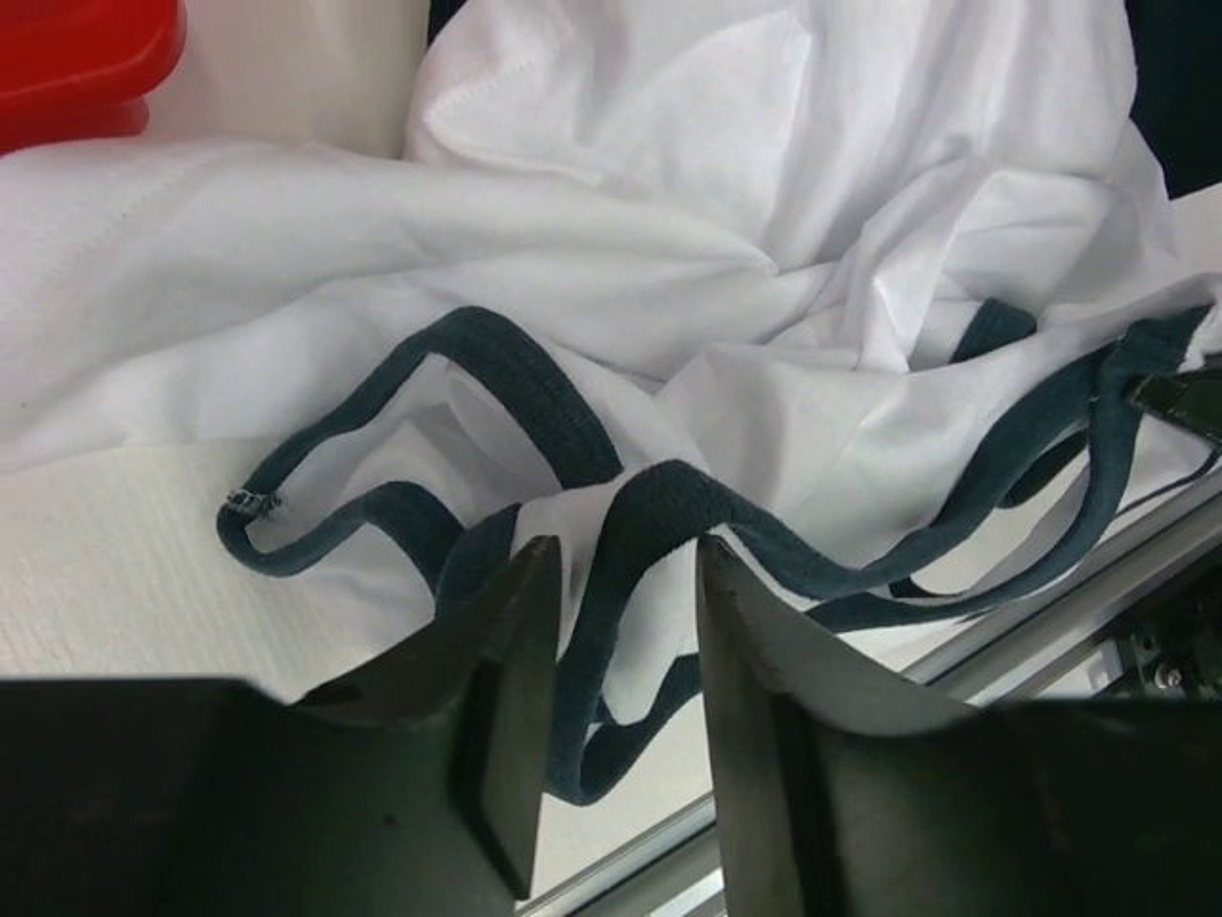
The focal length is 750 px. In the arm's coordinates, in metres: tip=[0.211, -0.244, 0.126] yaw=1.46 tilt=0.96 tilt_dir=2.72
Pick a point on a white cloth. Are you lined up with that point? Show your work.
White cloth: pixel (749, 209)
Spot straight below the gripper: (625, 555)
Offset right in the image ~ 0.065 m
Offset up in the image ~ 0.099 m
Image right, in the arm's axes = (cos(yaw), sin(yaw)) = (cos(1.46), sin(1.46)) = (0.111, 0.994)
Image up, in the arm's axes = (-sin(yaw), cos(yaw)) = (-0.994, 0.111)
Move = offset right * image right + offset up * image up = 0.065 * (0.111, 0.994) + 0.099 * (-0.994, 0.111) = (-0.091, 0.076) m
Goal = tip + move = (0.211, -0.244) + (-0.091, 0.076) = (0.120, -0.168) m
Length of the move = sqrt((-0.091)**2 + 0.076**2) = 0.119 m
Lined up (within 0.02 m)? 0.119 >= 0.02, so no
